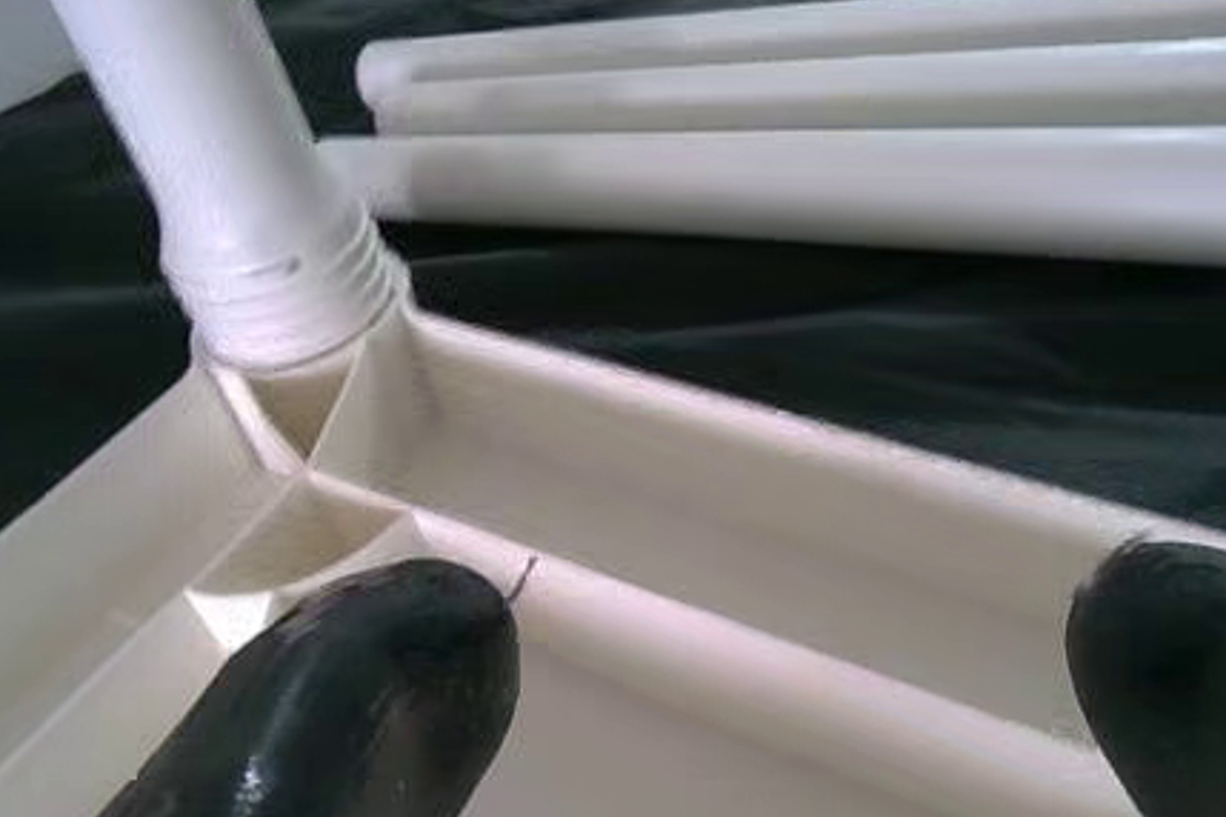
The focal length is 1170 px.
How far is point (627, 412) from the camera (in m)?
0.271
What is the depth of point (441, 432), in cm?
30.2
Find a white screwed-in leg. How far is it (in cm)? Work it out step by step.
Pixel: (275, 264)
Edge pixels: (119, 130), (274, 50)
Size in pixels = sqrt((274 - 119)^2 + (130 - 50)^2) = 174 px
Actual size ≈ 3.8 cm
Distance from the camera = focal length * actual size / size in pixels = 1170 * 3.8 / 174 = 25.6 cm
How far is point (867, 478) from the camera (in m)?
0.243
